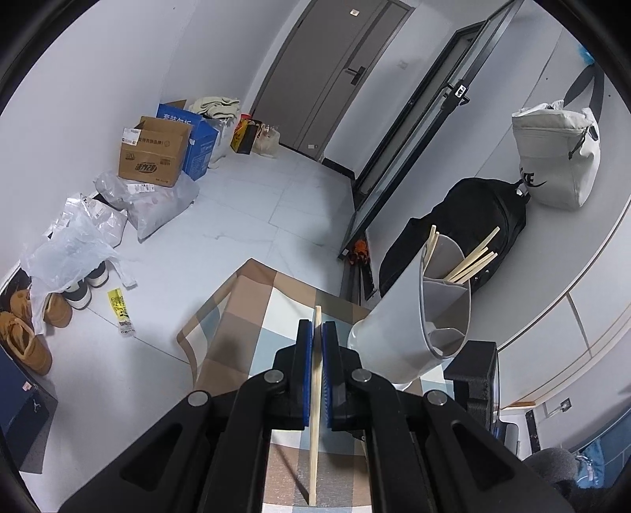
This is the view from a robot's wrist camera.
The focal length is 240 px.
(1) Camera distance of pixel x=310, y=248?
Solution: around 118.5 centimetres
(2) which is deeper pixel x=320, y=134 or the holder at x=409, y=316
Solution: pixel x=320, y=134
(3) Which object, pixel x=345, y=213 or pixel x=185, y=80, has more distance to the camera?
Solution: pixel x=345, y=213
(4) If I'm looking through this camera, how far away is pixel x=306, y=80?
Solution: around 178.1 centimetres
(5) For pixel x=305, y=334 and pixel x=492, y=219, whose distance to the camera is larger?
Solution: pixel x=492, y=219
(6) Not the pixel distance, the real one: how far is the holder at x=409, y=316 from pixel x=185, y=80?
Solution: around 139.2 centimetres
(7) What's the straight distance from pixel x=305, y=334 over to pixel x=306, y=80?
Solution: around 245.9 centimetres
(8) Give the 3D distance separating pixel x=320, y=134 and pixel x=345, y=213.
Solution: around 105.2 centimetres
